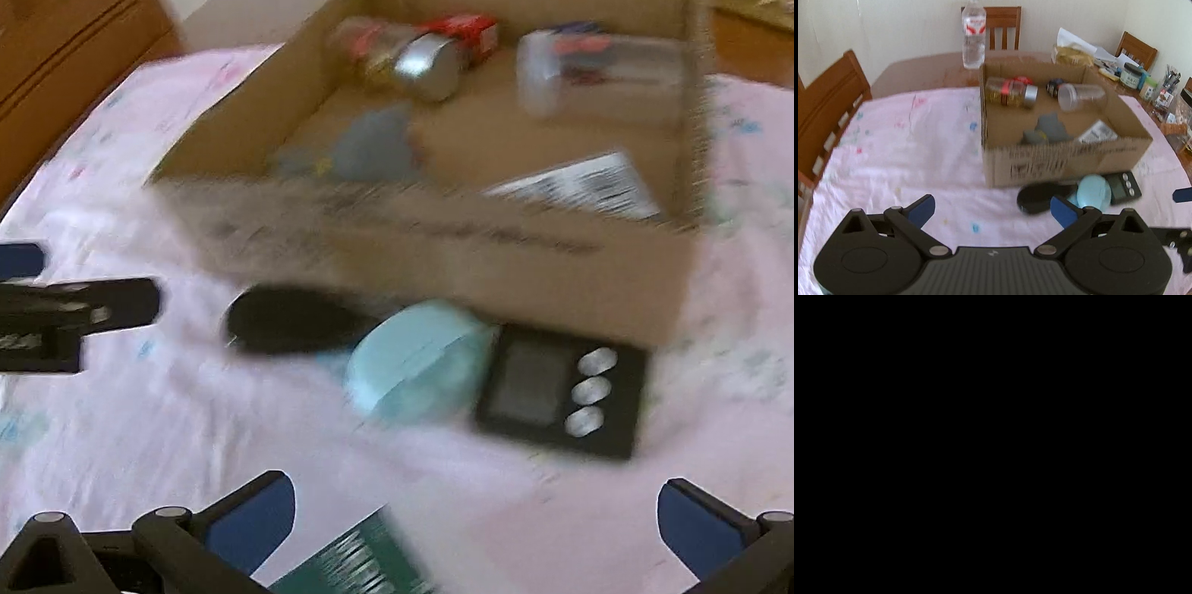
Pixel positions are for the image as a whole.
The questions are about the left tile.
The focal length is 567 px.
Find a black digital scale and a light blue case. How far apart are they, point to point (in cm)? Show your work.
Black digital scale: at (565, 391), depth ≈ 22.8 cm
Light blue case: at (420, 372), depth ≈ 22.4 cm
Gap across the image ≈ 5.9 cm
Depth gap = 22.8 − 22.4 = 0.4 cm
Distance = √(gap across the image² + depth gap²) = √(5.9² + 0.4²) = 5.9 cm
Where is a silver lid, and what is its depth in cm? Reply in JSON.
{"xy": [405, 53], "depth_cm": 30.8}
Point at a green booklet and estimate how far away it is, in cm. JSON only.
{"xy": [374, 580], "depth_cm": 16.3}
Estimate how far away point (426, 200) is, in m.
0.196
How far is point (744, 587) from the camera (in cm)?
6.6
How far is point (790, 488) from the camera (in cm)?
20.0
